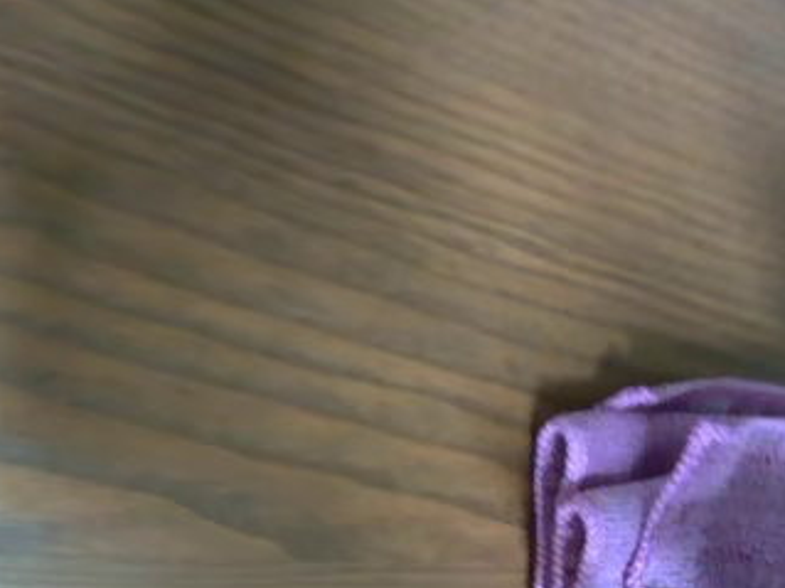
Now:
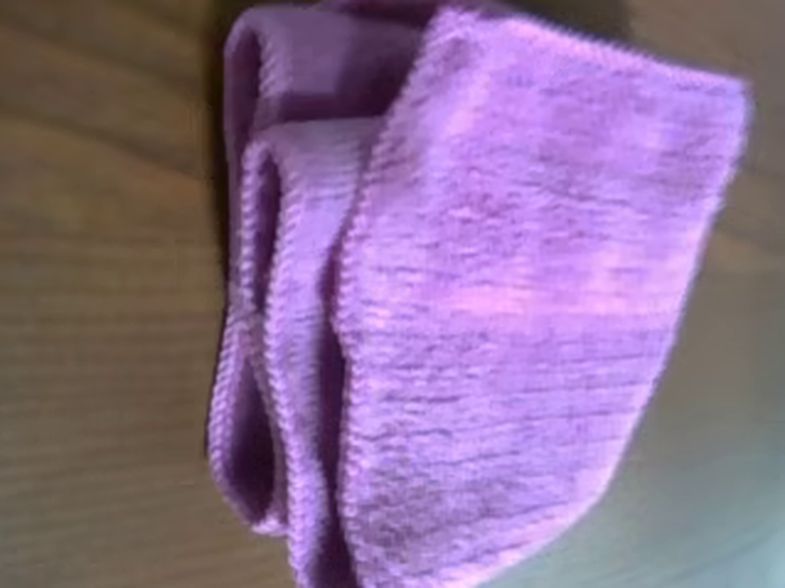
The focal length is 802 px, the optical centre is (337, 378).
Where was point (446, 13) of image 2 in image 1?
[704, 423]
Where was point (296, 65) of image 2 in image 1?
[592, 455]
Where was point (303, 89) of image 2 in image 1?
[597, 470]
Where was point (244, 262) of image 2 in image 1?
out of view
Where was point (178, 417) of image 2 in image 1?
out of view
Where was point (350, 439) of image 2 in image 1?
out of view
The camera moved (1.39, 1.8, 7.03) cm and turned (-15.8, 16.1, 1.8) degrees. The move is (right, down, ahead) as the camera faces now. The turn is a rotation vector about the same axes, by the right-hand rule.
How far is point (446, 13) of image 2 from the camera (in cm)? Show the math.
Match in image 1: (704, 423)
Lens distortion: small
With the camera's turn undone = (704, 423) rotated by (15.8, -16.1, -1.8) degrees = (459, 195)
Parallax in y = 195 − 13 = 182 px
Pixels from centre = 195 − 378 = -183 px
Depth = (focal length × move down − pixels from centre × move ahead) / parallax = (802 × 1.8 − (-183) × 7.03) / 182 = (1443.6 − (-1286.49)) / 182 = 2730.09 / 182 = 15.0 cm
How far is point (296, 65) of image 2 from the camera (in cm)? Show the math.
Match in image 1: (592, 455)
Lens distortion: small
With the camera's turn undone = (592, 455) rotated by (15.8, -16.1, -1.8) degrees = (358, 228)
Parallax in y = 228 − 65 = 163 px
Pixels from centre = 228 − 378 = -150 px
Depth = (focal length × move down − pixels from centre × move ahead) / parallax = (802 × 1.8 − (-150) × 7.03) / 163 = (1443.6 − (-1054.5)) / 163 = 2498.1 / 163 = 15.3 cm
